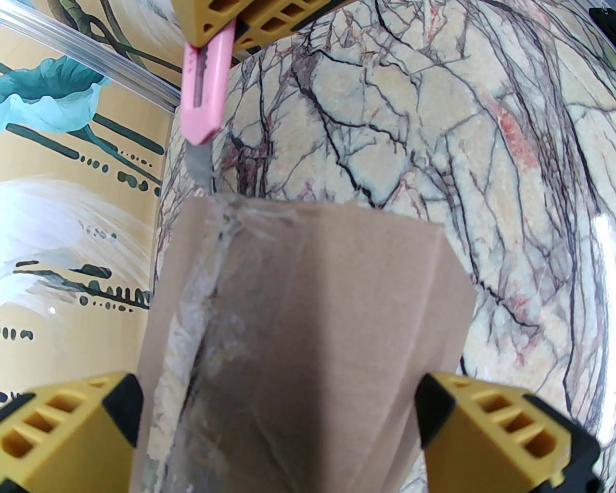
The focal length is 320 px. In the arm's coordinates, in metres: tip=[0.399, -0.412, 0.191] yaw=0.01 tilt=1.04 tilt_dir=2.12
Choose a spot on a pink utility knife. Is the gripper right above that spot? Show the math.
Pink utility knife: at (206, 67)
Going straight down, the gripper lands at: (413, 356)
Gap right in the picture ≈ -0.013 m
Gap up in the picture ≈ 0.123 m
Picture right, in the arm's axes = (cos(yaw), sin(yaw)) = (cos(0.01), sin(0.01)) = (1.000, 0.010)
Picture up, in the arm's axes = (-sin(yaw), cos(yaw)) = (-0.010, 1.000)
Move = gap right · picture right + gap up · picture up = -0.013 · (1.000, 0.010) + 0.123 · (-0.010, 1.000) = (-0.014, 0.123) m
New position = tip + move = (0.399, -0.412) + (-0.014, 0.123) = (0.385, -0.289) m
Length of the move = √((-0.014)² + 0.123²) = 0.124 m
Lined up (within 0.02 m)? 0.124 ≥ 0.02, so no
